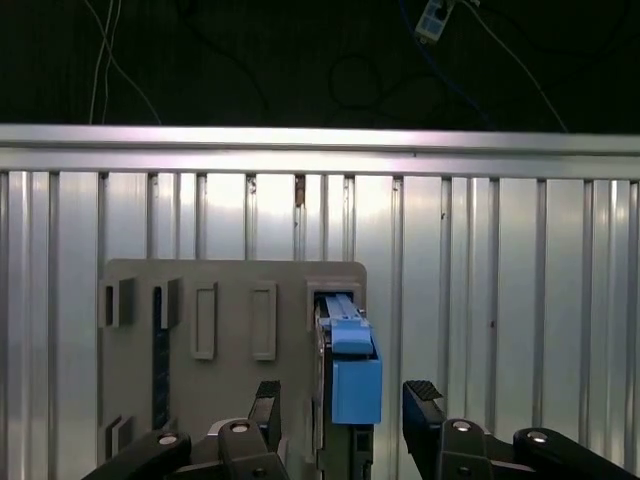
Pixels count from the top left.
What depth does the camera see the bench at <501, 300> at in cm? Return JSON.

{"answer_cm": 32.5}

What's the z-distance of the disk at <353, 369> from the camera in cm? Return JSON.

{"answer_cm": 16.3}

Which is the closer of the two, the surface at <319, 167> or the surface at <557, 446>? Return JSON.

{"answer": "surface at <557, 446>"}

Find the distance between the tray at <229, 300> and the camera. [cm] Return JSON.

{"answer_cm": 31.2}

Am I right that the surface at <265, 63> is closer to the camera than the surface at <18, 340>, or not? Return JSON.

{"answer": false}

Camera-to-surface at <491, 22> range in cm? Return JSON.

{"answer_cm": 114.3}

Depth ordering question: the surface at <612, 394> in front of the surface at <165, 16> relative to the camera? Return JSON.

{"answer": true}

